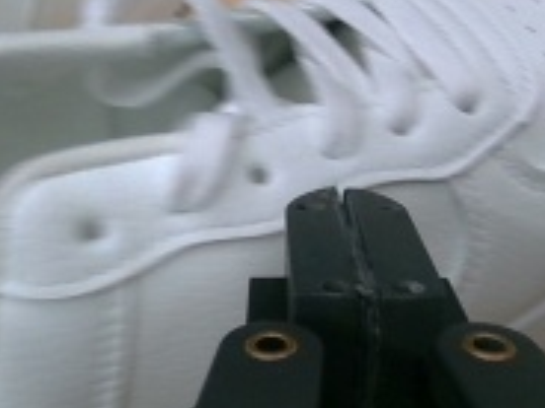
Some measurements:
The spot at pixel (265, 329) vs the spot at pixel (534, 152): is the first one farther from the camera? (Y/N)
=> N.
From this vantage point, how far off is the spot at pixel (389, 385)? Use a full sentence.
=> Relative to the camera, the spot at pixel (389, 385) sits at a depth of 77 millimeters.
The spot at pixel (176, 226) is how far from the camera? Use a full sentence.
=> By my estimate, the spot at pixel (176, 226) is 109 millimeters from the camera.
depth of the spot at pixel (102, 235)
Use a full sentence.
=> The camera is separated from the spot at pixel (102, 235) by 109 millimeters.
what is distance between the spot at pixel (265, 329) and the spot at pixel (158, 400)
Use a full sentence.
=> A straight line from the spot at pixel (265, 329) to the spot at pixel (158, 400) would be 39 millimeters long.
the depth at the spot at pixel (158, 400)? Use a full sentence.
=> The estimated depth of the spot at pixel (158, 400) from the camera is 105 millimeters.
